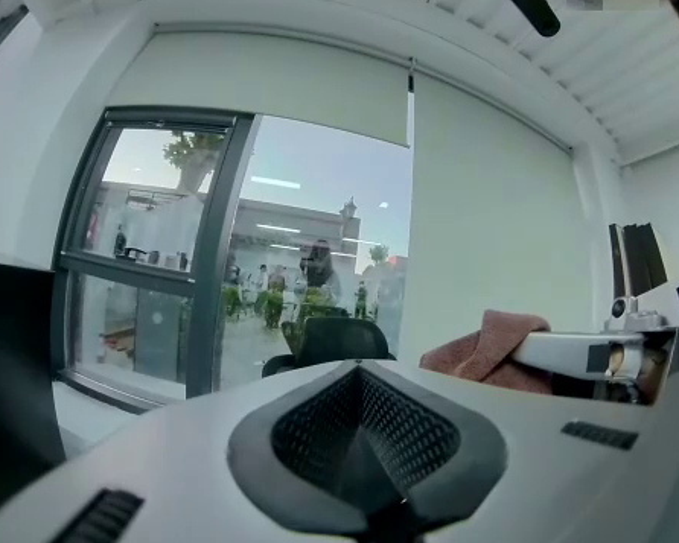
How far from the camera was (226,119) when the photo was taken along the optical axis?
961mm

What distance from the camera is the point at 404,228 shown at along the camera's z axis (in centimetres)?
107.3

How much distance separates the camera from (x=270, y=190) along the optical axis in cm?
100.7

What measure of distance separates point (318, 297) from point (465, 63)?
1.771m

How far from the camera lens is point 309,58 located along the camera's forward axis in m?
1.007

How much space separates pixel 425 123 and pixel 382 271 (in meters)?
0.899

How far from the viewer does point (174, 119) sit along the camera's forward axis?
3.013 feet

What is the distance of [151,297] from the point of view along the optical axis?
95.6cm

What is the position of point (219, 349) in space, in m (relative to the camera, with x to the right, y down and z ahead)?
(-0.536, 0.354, 0.966)

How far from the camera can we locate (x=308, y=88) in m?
0.997

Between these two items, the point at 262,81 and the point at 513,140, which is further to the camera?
the point at 513,140

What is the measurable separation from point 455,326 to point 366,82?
1429mm

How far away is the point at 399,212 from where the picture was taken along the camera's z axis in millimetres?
1074

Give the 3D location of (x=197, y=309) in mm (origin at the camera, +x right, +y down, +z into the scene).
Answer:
(-608, 170, 911)

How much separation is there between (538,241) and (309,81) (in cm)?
171.1

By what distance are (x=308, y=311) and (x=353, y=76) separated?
51.32 inches

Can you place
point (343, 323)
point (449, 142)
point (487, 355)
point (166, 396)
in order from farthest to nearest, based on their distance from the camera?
point (449, 142) > point (166, 396) > point (343, 323) > point (487, 355)

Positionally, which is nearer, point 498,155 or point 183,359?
point 183,359

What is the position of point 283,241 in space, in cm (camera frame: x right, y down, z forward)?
(-25.0, -13.4, 101.1)

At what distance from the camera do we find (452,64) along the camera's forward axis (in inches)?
42.36

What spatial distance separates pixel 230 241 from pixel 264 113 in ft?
2.121

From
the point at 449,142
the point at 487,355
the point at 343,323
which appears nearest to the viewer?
the point at 487,355
